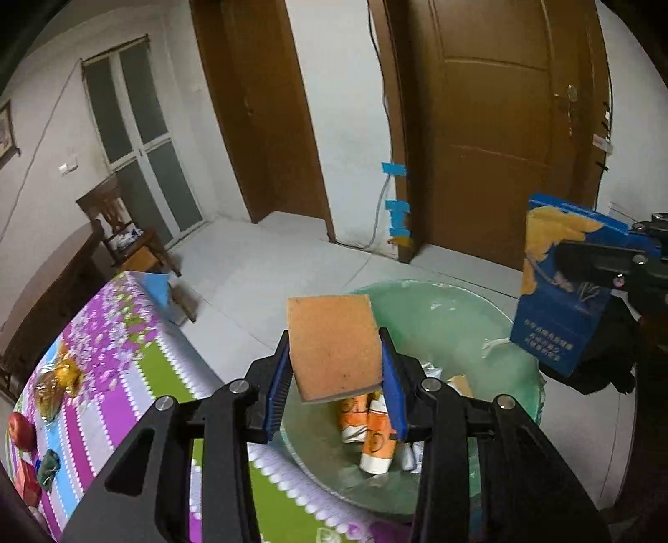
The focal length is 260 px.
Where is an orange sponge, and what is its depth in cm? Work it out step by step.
Location: (334, 347)
Edges: (290, 351), (380, 343)
Size in pixels = sqrt((380 - 290)^2 + (351 - 343)^2) = 90 px
True size: about 3.8 cm
Depth = focal length * true size / size in pixels = 260 * 3.8 / 90 = 11.0 cm
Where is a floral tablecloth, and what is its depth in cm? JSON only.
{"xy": [125, 334], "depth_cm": 28.6}
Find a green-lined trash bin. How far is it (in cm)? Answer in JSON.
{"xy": [451, 318], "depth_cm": 28.0}
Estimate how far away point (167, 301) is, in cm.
50.0
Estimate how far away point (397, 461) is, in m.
0.240
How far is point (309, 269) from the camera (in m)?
1.506
